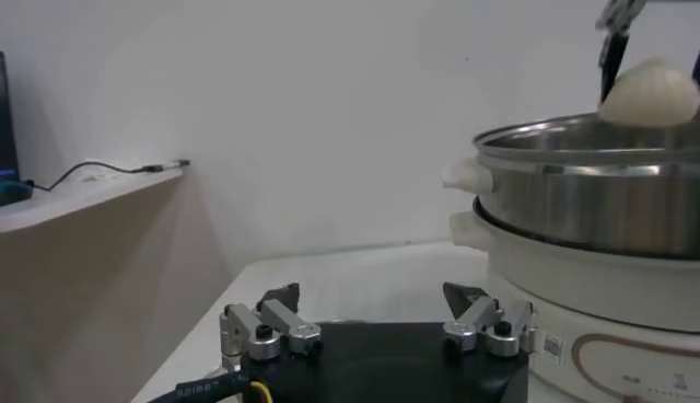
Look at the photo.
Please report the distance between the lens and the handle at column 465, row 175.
Depth: 34.1cm.
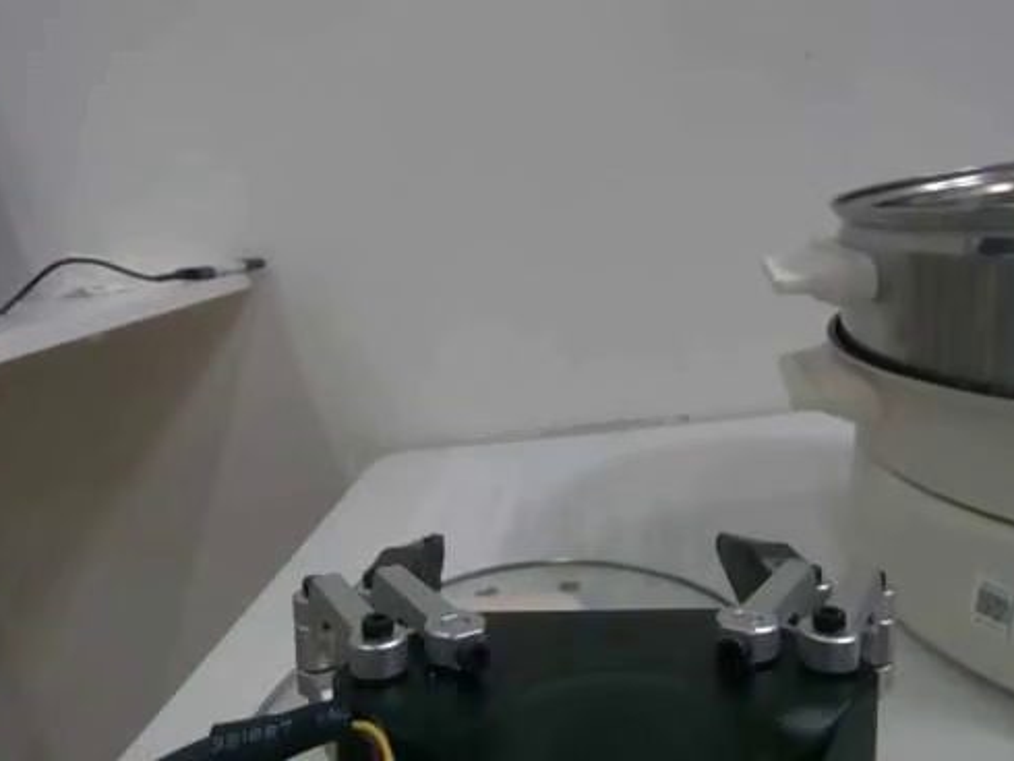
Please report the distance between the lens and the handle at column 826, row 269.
Depth: 32.2cm.
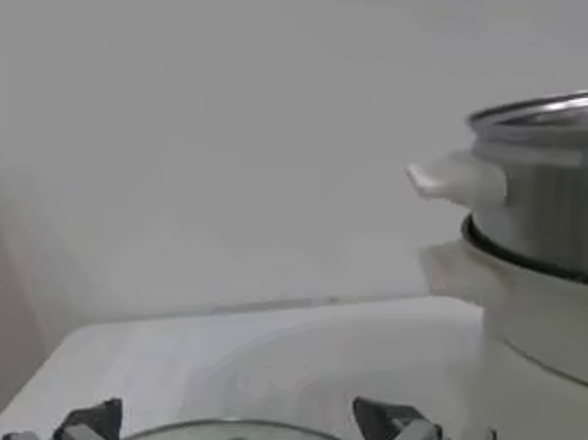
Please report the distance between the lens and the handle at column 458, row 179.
Depth: 32.2cm.
